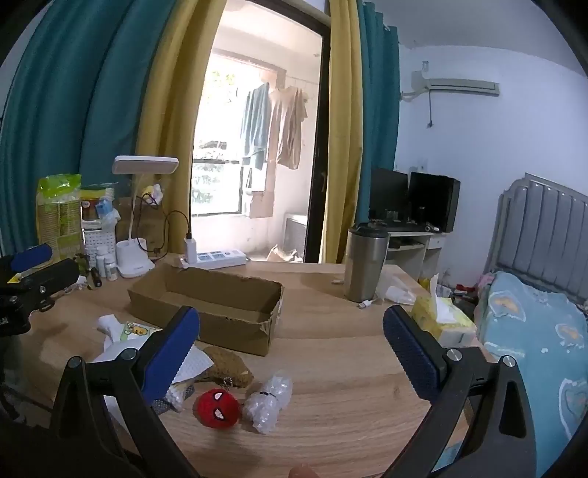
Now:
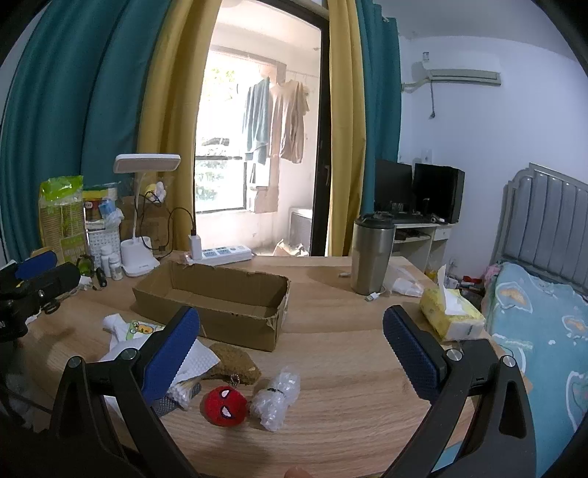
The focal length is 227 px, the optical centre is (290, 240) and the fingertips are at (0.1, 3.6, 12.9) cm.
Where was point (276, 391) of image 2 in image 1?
[268, 394]
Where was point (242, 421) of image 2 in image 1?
[235, 423]
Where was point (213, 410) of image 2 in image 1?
[206, 412]
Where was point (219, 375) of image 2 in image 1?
[212, 378]
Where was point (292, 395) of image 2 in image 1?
[284, 399]
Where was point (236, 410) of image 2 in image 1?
[229, 412]
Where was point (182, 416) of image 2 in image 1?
[175, 417]
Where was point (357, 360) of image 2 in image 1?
[348, 366]
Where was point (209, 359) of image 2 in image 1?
[203, 361]
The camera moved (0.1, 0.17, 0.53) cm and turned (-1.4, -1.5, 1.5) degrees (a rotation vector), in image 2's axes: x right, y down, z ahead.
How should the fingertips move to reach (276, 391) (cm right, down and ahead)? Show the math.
In image 1: (268, 394)
Lens distortion: too large to triangulate
Depth ≈ 19.7 cm
Right of the camera ≈ -1.5 cm
Down from the camera ≈ 15.6 cm
Offset = (right, down, depth) − fingertips = (-1.5, 15.6, 19.7) − (0.1, 3.6, 12.9) = (-1.6, 12.0, 6.8) cm
Is that point where the fingertips would close? no
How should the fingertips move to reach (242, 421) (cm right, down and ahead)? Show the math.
In image 1: (235, 423)
Lens distortion: too large to triangulate
Depth ≈ 18.0 cm
Right of the camera ≈ -5.1 cm
Down from the camera ≈ 19.2 cm
Offset = (right, down, depth) − fingertips = (-5.1, 19.2, 18.0) − (0.1, 3.6, 12.9) = (-5.2, 15.6, 5.1) cm
Is that point where the fingertips would close? no
